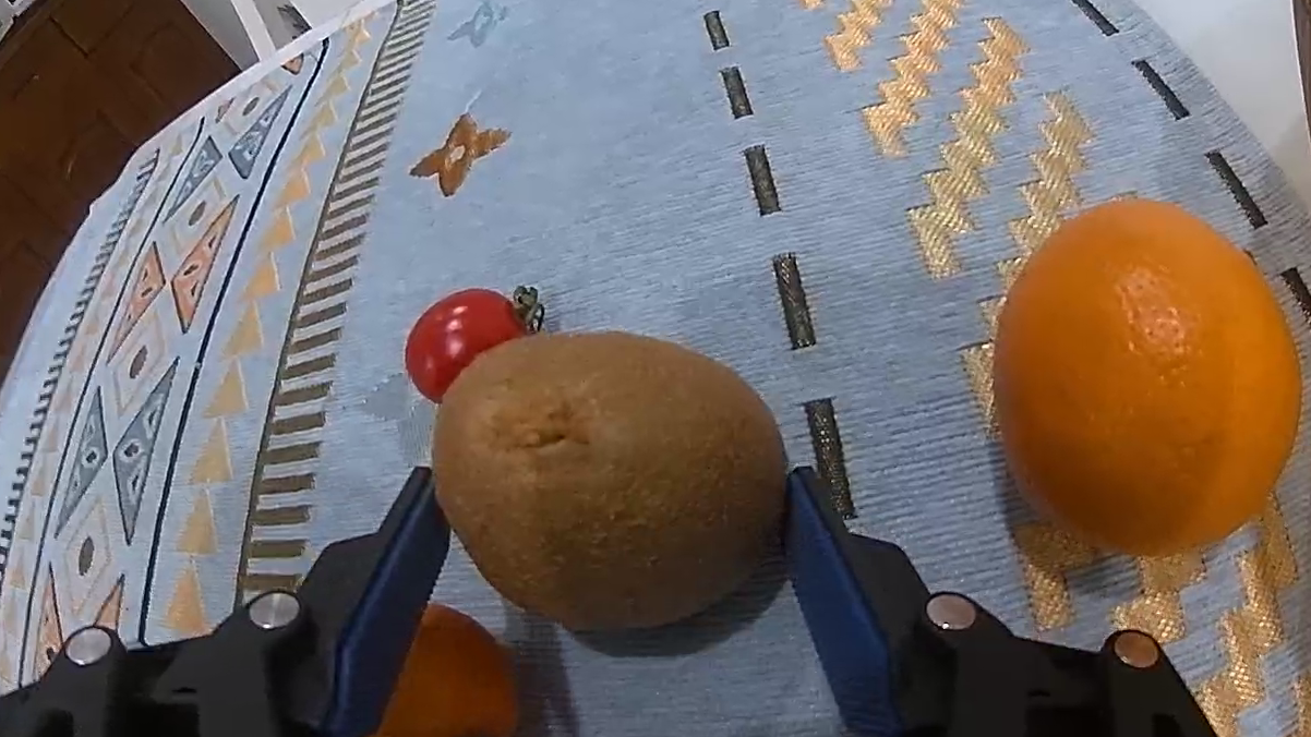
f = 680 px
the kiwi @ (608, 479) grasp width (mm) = 56
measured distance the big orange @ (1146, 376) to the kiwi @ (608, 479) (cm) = 7.5
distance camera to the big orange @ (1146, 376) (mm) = 67
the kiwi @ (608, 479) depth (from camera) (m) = 0.089
